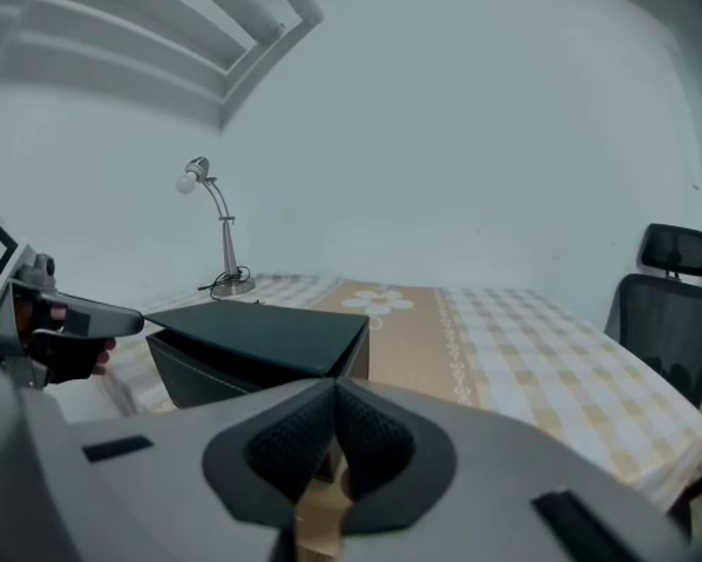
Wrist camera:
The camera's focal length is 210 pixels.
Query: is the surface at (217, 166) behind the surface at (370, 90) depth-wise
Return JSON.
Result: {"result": true}
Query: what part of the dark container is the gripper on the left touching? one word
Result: Lid
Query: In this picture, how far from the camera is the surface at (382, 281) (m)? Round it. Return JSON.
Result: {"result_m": 0.70}
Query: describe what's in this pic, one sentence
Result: A gripper's-eye view of a table with a checkered cloth and a tan floral strip, holding a dark box with its lid partly open and a silver desk lamp, with a second gripper at the left and a black mesh chair at the right.
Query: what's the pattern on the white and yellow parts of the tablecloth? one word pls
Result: Checkered
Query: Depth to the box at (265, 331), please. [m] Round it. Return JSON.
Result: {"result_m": 0.14}
